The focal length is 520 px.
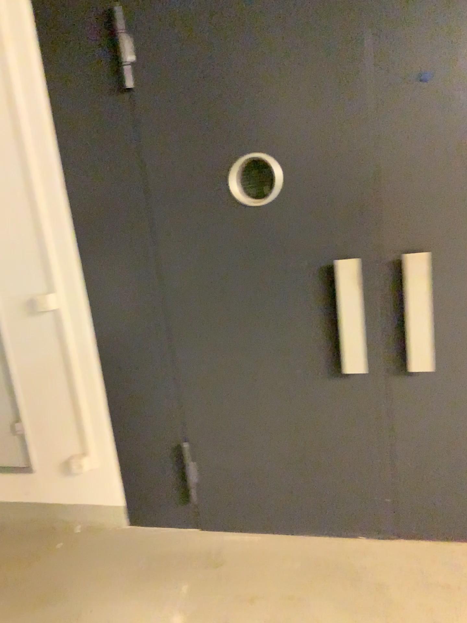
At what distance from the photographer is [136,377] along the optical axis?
2.30 metres

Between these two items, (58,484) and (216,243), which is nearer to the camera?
(216,243)

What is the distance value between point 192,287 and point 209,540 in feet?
3.73

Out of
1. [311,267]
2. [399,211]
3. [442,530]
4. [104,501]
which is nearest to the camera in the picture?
[399,211]

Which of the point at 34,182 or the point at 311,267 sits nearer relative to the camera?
the point at 311,267

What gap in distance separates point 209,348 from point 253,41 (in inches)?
46.5

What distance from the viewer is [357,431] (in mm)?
2111

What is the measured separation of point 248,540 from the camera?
2271 millimetres

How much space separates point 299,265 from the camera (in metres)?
2.00

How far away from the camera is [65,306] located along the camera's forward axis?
2.28 metres

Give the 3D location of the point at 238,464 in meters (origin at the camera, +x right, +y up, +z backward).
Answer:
(0.03, -0.71, -2.28)

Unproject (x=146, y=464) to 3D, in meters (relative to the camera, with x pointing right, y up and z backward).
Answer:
(-0.40, -0.74, -2.40)

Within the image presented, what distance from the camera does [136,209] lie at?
2107mm

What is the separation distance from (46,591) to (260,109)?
210 centimetres

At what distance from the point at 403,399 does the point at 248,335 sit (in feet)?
2.17

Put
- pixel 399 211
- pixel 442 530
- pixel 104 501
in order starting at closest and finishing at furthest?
pixel 399 211 → pixel 442 530 → pixel 104 501

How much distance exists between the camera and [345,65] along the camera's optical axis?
70.4 inches

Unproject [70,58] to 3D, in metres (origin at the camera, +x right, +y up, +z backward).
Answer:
(-0.63, 0.96, -2.02)

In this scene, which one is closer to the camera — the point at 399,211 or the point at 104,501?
the point at 399,211

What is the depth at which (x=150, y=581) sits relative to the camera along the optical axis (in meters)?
2.11

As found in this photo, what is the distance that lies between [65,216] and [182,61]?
2.59 ft

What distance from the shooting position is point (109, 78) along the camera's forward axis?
1987mm

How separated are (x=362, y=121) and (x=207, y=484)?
165cm
